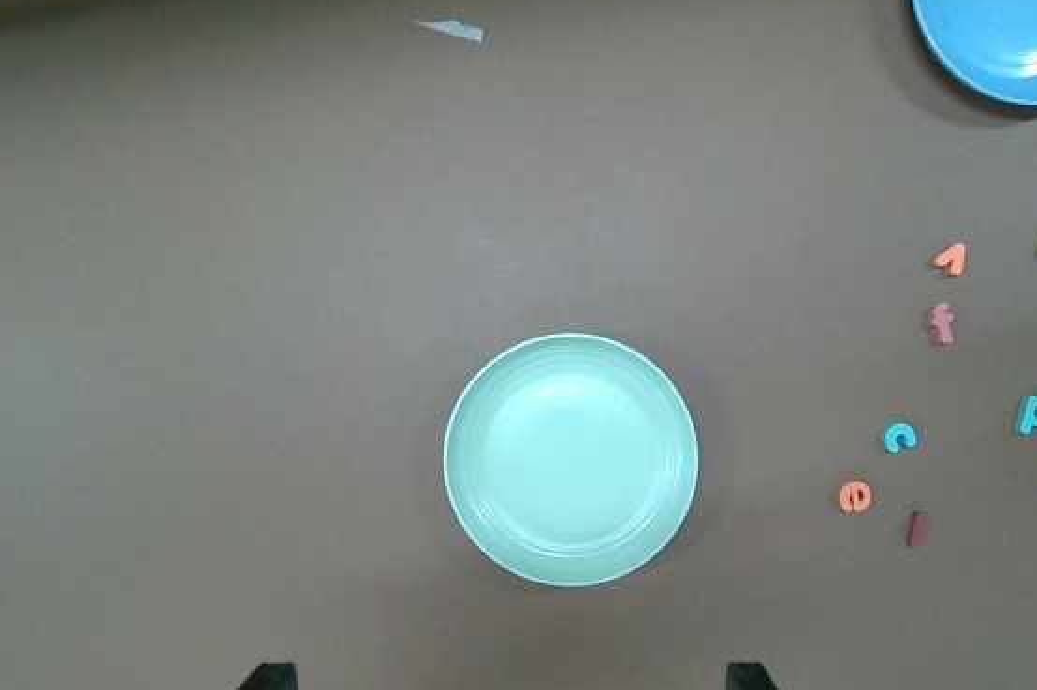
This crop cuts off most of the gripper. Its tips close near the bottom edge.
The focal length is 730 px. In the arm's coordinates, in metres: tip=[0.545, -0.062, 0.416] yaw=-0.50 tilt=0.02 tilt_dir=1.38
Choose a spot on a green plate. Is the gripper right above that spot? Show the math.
Green plate: pixel (573, 451)
Going straight down, the gripper lands at: (551, 446)
Error right in the picture ≈ 0.017 m
Error up in the picture ≈ -0.004 m
Picture right, in the arm's axes = (cos(yaw), sin(yaw)) = (cos(-0.50), sin(-0.50)) = (0.878, -0.479)
Picture up, in the arm's axes = (-sin(yaw), cos(yaw)) = (0.479, 0.878)
Move = error right * picture right + error up * picture up = 0.017 * (0.878, -0.479) + (-0.004) * (0.479, 0.878) = (0.013, -0.012) m
New position = tip + move = (0.545, -0.062) + (0.013, -0.012) = (0.558, -0.074) m
Length of the move = sqrt(0.013^2 + (-0.012)^2) = 0.018 m
Lined up (within 0.02 m)? 0.018 < 0.02, so yes
